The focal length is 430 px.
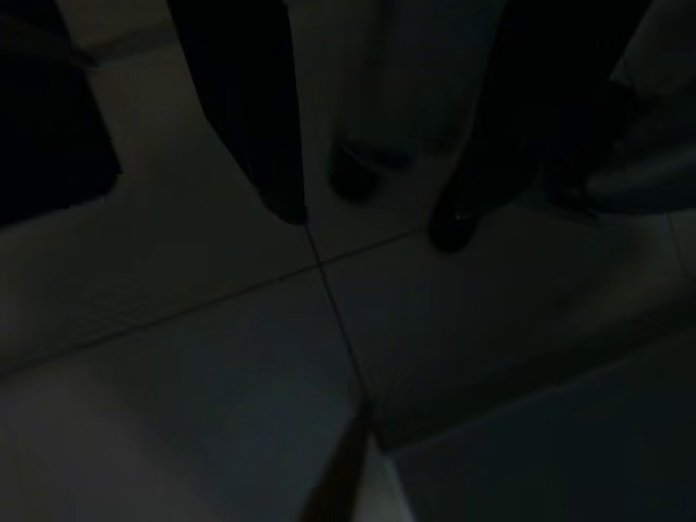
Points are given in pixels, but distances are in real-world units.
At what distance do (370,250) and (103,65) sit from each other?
457 mm

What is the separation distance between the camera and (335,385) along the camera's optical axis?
64.0 cm

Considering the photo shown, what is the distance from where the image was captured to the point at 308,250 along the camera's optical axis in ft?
2.073

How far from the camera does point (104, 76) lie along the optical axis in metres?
0.599

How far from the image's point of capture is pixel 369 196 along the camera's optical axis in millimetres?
631

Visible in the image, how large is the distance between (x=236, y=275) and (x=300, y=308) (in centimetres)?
10.5

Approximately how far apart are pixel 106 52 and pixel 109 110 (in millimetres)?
79

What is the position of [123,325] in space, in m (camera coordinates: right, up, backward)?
(-0.331, -0.084, -0.628)

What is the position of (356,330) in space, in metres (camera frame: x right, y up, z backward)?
(0.011, -0.092, -0.641)

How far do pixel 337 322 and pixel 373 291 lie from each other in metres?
0.070

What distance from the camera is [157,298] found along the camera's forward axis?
2.056 ft

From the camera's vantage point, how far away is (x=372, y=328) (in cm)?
64.3

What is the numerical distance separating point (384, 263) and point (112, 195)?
15.92 inches

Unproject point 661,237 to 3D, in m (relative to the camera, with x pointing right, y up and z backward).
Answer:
(0.510, 0.050, -0.695)

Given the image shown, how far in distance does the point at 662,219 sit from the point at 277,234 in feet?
2.034

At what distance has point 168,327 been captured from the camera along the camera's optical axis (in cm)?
62.8

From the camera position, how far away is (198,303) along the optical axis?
0.628m

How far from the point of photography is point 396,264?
2.104ft
